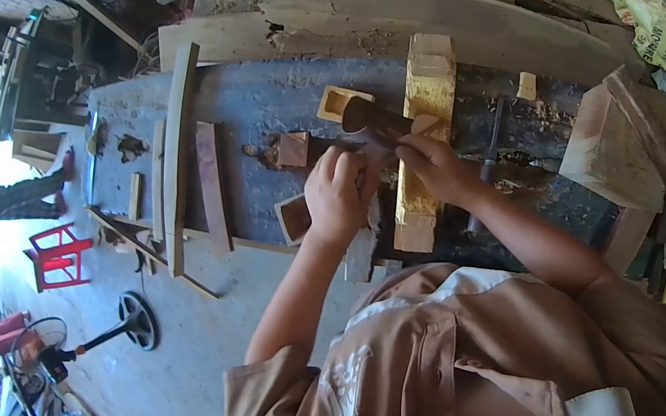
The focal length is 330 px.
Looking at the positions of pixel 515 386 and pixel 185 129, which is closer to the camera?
pixel 515 386

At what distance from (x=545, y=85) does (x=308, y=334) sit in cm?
59.9

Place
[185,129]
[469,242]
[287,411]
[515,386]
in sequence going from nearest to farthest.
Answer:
[515,386] < [287,411] < [469,242] < [185,129]

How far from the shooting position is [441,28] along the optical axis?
2.696ft

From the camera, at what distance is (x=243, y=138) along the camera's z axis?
692mm

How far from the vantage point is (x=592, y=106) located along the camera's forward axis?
0.428 meters

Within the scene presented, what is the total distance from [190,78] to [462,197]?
67.4cm

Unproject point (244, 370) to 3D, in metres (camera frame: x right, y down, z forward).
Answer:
(-0.111, 0.186, 0.340)

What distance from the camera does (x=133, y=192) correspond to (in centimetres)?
79.3

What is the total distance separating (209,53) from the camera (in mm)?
1025

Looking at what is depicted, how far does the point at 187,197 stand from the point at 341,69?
448 millimetres

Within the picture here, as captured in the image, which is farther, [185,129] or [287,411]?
[185,129]

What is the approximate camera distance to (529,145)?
52.8 centimetres

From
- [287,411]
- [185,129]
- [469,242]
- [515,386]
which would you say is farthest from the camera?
[185,129]

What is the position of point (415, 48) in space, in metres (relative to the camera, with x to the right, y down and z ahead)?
(0.142, -0.296, 0.541)

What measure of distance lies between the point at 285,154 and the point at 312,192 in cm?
33.5

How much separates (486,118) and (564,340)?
1.536 ft

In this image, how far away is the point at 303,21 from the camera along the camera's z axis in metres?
0.905

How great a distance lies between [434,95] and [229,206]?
0.482 m

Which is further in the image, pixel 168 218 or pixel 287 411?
pixel 168 218

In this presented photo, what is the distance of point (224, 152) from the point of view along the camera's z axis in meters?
0.700

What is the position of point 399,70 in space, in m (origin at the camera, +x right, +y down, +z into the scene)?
(0.118, -0.262, 0.576)

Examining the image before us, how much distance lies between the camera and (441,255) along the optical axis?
23.11 inches
